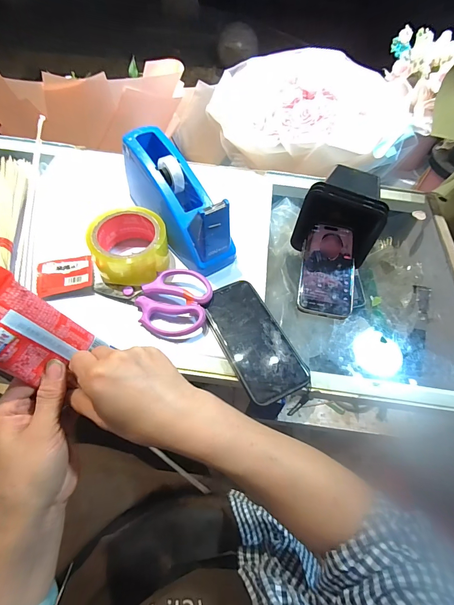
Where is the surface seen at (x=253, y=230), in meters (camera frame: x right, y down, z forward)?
(0.043, -0.115, 0.500)

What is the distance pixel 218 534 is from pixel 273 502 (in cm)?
28.4

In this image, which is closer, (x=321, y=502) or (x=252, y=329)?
(x=321, y=502)

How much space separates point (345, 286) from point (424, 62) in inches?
44.24

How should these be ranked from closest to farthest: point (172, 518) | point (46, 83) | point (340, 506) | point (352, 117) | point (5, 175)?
point (340, 506)
point (172, 518)
point (5, 175)
point (46, 83)
point (352, 117)

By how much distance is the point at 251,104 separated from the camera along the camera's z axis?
2.556 feet

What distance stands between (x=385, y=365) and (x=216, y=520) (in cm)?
34.3

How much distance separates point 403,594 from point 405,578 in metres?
0.011

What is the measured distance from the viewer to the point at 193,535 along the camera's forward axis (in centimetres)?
45.4

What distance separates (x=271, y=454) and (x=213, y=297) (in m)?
0.208

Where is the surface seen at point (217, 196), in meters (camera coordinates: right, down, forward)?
(-0.017, -0.185, 0.543)

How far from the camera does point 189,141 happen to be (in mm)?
1112

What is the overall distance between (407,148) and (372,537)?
1275 mm

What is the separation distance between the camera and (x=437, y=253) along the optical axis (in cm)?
51.8

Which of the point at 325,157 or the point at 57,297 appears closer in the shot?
the point at 57,297

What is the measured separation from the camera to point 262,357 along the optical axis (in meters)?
0.368

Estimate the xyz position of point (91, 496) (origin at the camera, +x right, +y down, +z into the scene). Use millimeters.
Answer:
(-197, 282, 453)

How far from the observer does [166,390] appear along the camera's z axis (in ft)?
0.801

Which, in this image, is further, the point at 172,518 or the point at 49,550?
the point at 172,518

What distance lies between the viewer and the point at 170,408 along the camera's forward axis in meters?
0.239

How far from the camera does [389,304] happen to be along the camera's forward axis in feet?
1.664

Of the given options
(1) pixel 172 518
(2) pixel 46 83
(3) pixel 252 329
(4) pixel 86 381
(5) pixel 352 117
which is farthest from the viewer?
(5) pixel 352 117

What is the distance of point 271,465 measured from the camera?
25.2 centimetres
